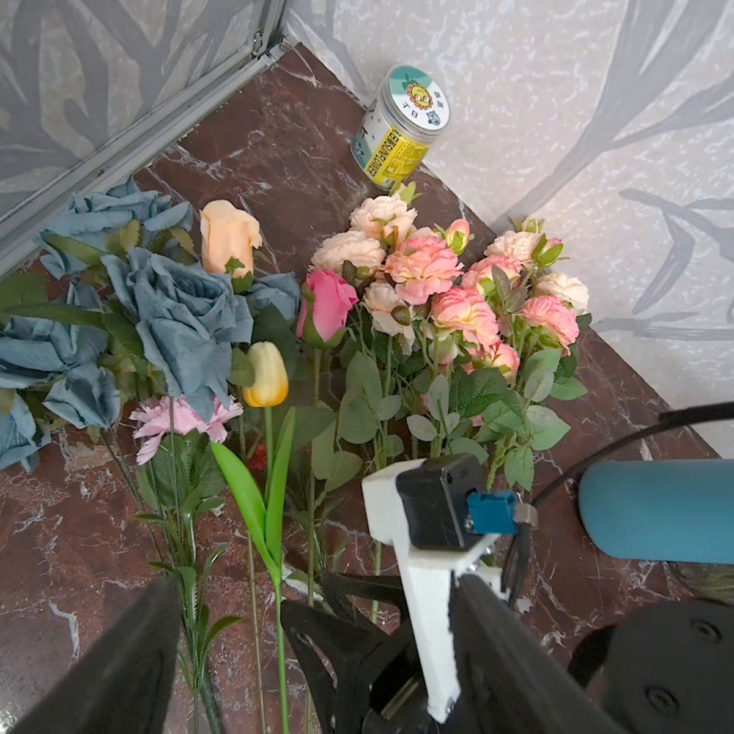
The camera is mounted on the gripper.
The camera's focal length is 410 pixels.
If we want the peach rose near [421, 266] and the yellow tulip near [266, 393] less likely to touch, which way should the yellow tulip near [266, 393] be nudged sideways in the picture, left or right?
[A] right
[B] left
[B]
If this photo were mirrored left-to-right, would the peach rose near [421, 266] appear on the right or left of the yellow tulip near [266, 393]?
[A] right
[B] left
[B]
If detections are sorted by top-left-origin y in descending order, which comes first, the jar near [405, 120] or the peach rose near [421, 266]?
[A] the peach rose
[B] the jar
[A]
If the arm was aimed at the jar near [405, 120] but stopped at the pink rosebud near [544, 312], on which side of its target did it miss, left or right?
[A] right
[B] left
[A]
